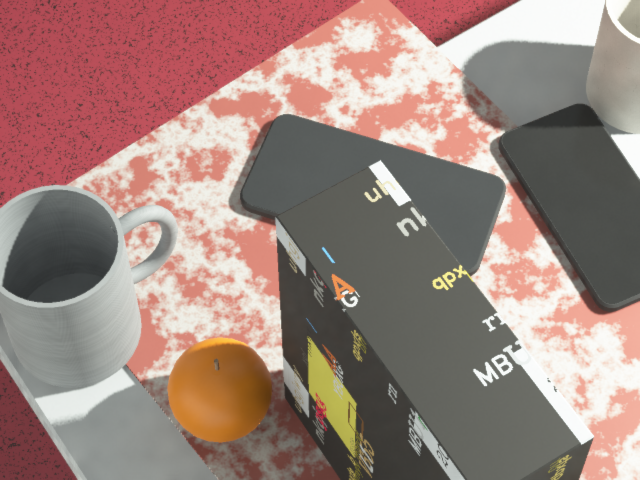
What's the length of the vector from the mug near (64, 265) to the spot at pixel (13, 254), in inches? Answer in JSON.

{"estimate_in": 2.0}

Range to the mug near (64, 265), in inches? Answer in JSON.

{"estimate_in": 39.8}

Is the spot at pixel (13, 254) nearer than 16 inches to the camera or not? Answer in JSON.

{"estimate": false}

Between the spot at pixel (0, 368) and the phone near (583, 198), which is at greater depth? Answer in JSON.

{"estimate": "spot at pixel (0, 368)"}

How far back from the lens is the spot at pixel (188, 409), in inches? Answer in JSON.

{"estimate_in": 36.6}

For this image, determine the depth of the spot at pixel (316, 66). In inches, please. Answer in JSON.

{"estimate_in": 43.6}

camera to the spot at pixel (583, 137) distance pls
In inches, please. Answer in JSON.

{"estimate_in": 42.0}

